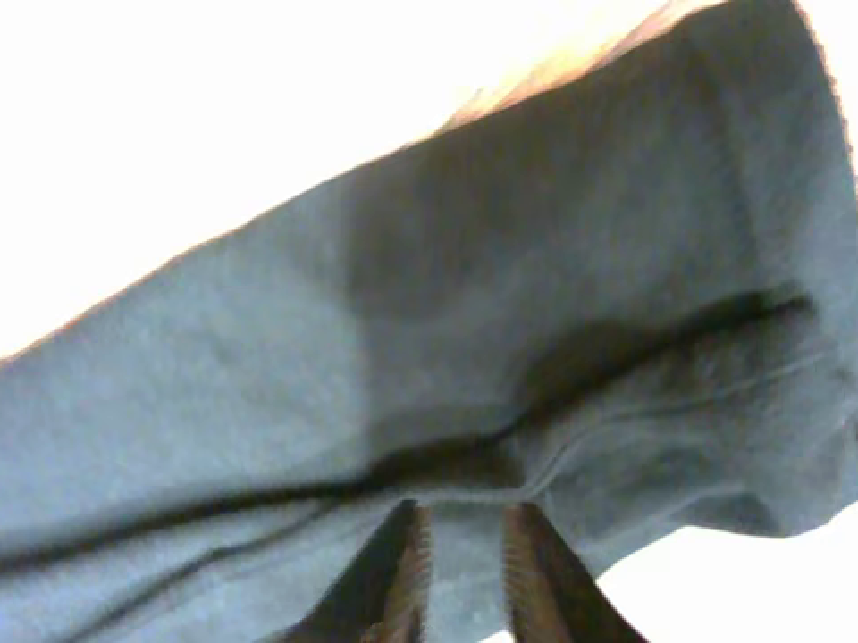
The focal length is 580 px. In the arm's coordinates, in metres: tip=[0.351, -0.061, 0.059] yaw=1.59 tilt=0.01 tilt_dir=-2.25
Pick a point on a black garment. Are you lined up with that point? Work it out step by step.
Black garment: at (551, 318)
Where the gripper would land: (468, 355)
Offset right in the picture ≈ 0.021 m
Offset up in the picture ≈ 0.011 m
Picture right, in the arm's axes = (cos(yaw), sin(yaw)) = (cos(1.59), sin(1.59)) = (-0.019, 1.000)
Picture up, in the arm's axes = (-sin(yaw), cos(yaw)) = (-1.000, -0.019)
Move = offset right × picture right + offset up × picture up = 0.021 × (-0.019, 1.000) + 0.011 × (-1.000, -0.019) = (-0.011, 0.021) m
New position = tip + move = (0.351, -0.061) + (-0.011, 0.021) = (0.340, -0.040) m
Length of the move = √((-0.011)² + 0.021²) = 0.024 m
Lined up (within 0.02 m)? 0.024 ≥ 0.02, so no
